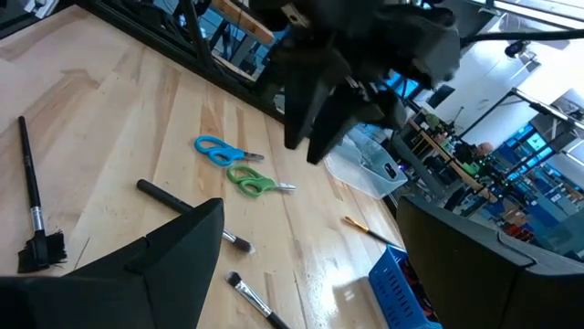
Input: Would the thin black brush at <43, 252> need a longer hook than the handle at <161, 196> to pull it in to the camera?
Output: no
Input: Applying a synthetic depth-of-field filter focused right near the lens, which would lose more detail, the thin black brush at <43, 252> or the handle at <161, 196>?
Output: the handle
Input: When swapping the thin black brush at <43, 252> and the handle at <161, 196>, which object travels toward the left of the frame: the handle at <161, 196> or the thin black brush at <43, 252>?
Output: the handle
